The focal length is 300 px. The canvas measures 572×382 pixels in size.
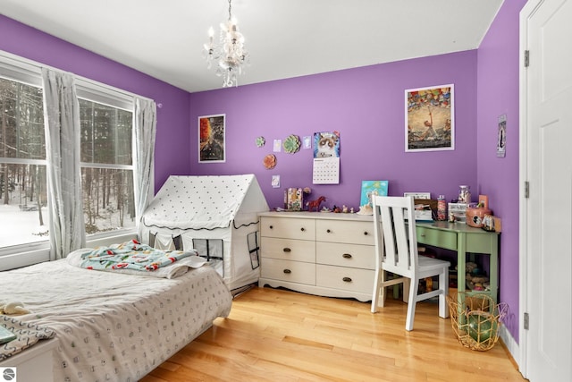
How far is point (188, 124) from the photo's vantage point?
14.0 ft

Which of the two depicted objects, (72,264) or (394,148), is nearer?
(72,264)

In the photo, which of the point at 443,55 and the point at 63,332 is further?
the point at 443,55

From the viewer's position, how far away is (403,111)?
3182mm

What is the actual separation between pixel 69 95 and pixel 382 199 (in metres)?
2.87

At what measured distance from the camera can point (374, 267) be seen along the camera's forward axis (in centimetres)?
279

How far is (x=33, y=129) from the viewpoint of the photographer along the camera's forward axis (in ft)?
8.37

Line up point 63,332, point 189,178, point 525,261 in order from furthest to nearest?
1. point 189,178
2. point 525,261
3. point 63,332

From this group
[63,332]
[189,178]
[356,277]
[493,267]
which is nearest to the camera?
[63,332]

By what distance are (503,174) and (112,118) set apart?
12.0 feet

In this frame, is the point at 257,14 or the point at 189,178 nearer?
the point at 257,14

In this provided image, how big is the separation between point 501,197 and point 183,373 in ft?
7.89

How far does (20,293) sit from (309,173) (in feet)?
8.98

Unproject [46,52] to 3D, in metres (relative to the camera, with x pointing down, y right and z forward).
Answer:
(-1.18, -2.05, 2.57)

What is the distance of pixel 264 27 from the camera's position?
2496 mm

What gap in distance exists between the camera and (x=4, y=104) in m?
2.40

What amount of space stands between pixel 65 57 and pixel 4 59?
1.60 feet

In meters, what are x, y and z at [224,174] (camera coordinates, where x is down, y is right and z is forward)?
(-0.22, -0.83, 4.11)

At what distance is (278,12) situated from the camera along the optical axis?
2.29m

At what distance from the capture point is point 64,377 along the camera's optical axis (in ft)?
4.15

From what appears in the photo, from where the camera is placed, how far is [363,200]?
3.32 meters

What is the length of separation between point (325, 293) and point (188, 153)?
2682 mm

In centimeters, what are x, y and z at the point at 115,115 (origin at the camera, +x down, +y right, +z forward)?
(-82, -187, 331)
